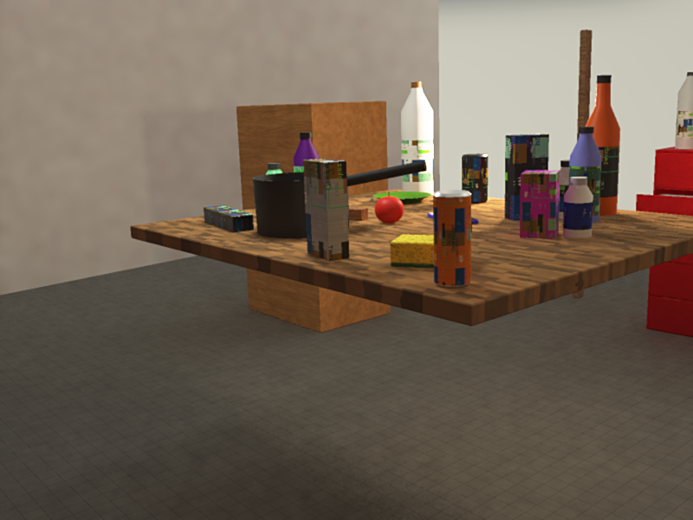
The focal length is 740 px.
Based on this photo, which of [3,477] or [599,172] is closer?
[599,172]

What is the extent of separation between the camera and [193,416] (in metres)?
2.50

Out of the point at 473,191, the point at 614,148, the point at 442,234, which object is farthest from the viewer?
the point at 473,191

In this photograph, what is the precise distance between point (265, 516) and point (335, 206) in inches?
38.71

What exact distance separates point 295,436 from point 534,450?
725 millimetres

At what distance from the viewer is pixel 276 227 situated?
1.49 m

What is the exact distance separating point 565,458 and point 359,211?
1006 mm

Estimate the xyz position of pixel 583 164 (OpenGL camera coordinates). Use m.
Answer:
(0.484, 0.196, -1.517)

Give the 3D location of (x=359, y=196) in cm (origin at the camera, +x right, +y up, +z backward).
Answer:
(3.6, 18.2, -211.7)

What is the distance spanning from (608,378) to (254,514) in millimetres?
1461

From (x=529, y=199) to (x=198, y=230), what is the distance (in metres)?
0.70

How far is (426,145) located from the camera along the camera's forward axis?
204.6 cm

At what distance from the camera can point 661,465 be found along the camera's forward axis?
205.7cm

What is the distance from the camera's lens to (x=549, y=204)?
1.37 metres

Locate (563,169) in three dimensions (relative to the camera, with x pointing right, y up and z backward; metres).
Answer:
(0.464, 0.194, -1.588)

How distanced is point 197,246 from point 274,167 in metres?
0.33

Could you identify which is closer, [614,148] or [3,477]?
[614,148]

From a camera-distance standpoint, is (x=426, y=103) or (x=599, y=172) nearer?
(x=599, y=172)

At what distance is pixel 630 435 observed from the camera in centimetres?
224.6

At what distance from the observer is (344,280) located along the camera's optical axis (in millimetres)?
1151

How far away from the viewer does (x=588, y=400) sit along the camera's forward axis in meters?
2.51

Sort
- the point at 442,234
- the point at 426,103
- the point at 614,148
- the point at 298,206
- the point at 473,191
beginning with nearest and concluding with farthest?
1. the point at 442,234
2. the point at 298,206
3. the point at 614,148
4. the point at 473,191
5. the point at 426,103

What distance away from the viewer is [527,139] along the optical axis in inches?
62.01
